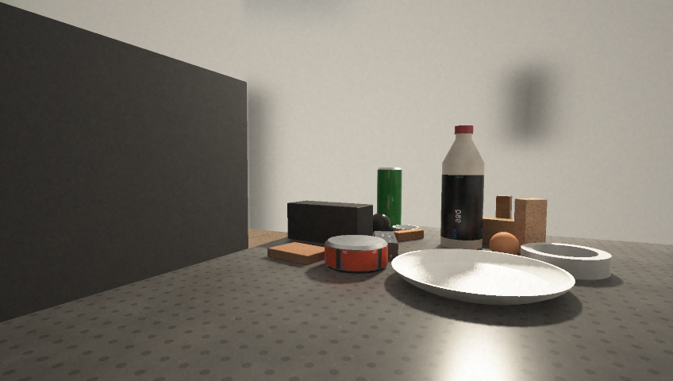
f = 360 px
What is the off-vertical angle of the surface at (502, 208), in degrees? approximately 0°
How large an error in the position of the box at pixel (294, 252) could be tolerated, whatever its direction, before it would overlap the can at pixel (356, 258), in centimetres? approximately 1 centimetre
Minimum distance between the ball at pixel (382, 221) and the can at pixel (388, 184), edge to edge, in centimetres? approximately 2 centimetres
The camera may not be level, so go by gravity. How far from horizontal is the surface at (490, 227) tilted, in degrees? approximately 90°
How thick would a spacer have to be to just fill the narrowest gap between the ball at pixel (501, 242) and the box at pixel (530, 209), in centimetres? approximately 3 centimetres
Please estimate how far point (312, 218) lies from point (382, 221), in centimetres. approximately 15 centimetres
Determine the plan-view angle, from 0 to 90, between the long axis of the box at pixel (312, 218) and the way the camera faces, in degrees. approximately 59°
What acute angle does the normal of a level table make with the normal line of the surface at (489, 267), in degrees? approximately 2°
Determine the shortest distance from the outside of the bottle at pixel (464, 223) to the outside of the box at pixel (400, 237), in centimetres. approximately 4 centimetres
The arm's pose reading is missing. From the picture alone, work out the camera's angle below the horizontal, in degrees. approximately 3°
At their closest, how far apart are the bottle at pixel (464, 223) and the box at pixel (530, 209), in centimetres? approximately 5 centimetres
